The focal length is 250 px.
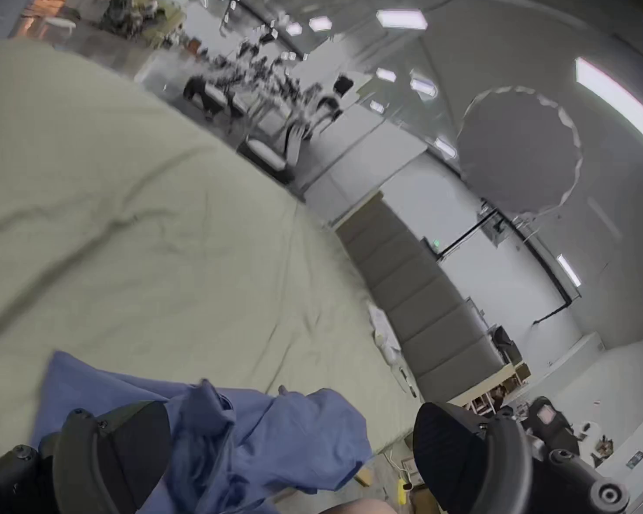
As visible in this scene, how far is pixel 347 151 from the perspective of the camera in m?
3.61

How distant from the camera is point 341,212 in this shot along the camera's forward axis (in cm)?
316.8

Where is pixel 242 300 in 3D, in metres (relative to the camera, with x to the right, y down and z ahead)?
(-0.128, 0.070, 0.382)

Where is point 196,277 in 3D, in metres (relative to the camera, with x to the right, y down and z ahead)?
(-0.181, 0.026, 0.328)

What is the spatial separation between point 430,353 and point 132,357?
1.01 metres

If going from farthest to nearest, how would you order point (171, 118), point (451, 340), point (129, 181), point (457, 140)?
point (457, 140), point (451, 340), point (171, 118), point (129, 181)

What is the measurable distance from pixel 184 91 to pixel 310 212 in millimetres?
3239

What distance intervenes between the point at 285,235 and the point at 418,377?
0.77m

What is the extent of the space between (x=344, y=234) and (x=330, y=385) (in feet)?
3.61

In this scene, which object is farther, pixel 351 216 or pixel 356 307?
pixel 351 216

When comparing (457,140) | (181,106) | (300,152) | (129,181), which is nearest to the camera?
(129,181)

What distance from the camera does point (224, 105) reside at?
3171 millimetres

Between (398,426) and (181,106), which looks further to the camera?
(181,106)

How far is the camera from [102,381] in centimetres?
13.2

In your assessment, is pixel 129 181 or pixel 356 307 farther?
pixel 356 307

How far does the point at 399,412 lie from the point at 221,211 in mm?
714

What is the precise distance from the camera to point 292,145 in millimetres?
2659

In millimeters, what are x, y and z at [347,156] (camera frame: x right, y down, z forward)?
(416, -1508, 3552)

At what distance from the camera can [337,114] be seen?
2.52m

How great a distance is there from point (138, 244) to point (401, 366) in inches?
36.31

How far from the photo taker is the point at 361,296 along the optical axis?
1.02m

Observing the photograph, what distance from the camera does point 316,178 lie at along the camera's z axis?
3806 millimetres

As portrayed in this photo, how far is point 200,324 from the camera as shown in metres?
0.28
